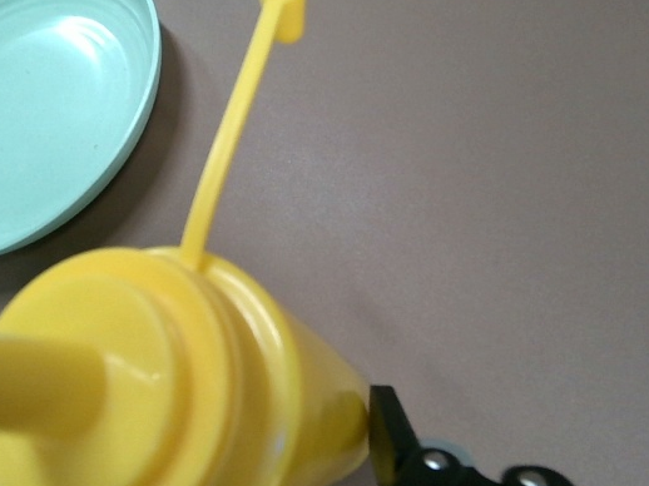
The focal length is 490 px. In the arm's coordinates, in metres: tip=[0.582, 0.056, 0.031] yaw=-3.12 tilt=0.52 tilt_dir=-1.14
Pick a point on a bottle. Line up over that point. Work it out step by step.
Bottle: pixel (159, 400)
Spot straight below the gripper: (255, 402)
Error right in the image ≈ 0.020 m (as if seen from straight overhead; perspective puts the point's pixel left of the landing spot)
Error up in the image ≈ 0.000 m
Image right, in the arm's axes = (cos(yaw), sin(yaw)) = (cos(-3.12), sin(-3.12)) = (-1.000, -0.022)
Image up, in the arm's axes = (-sin(yaw), cos(yaw)) = (0.022, -1.000)
Move = error right × image right + error up × image up = 0.020 × (-1.000, -0.022) + 0.000 × (0.022, -1.000) = (-0.020, 0.000) m
New position = tip + move = (0.582, 0.056) + (-0.020, 0.000) = (0.562, 0.056) m
Distance to move = √((-0.020)² + 0.000²) = 0.02000 m
Lined up to begin with (within 0.02 m)? 0.02000 ≥ 0.02, so no
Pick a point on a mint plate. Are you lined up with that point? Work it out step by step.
Mint plate: pixel (10, 112)
Spot straight below the gripper: (255, 402)
Error right in the image ≈ -0.160 m
Error up in the image ≈ 0.161 m
Image right, in the arm's axes = (cos(yaw), sin(yaw)) = (cos(-3.12), sin(-3.12)) = (-1.000, -0.022)
Image up, in the arm's axes = (-sin(yaw), cos(yaw)) = (0.022, -1.000)
Move = error right × image right + error up × image up = -0.160 × (-1.000, -0.022) + 0.161 × (0.022, -1.000) = (0.164, -0.157) m
New position = tip + move = (0.582, 0.056) + (0.164, -0.157) = (0.746, -0.101) m
Distance to move = √(0.164² + (-0.157)²) = 0.227 m
Lined up (within 0.02 m)? 0.227 ≥ 0.02, so no
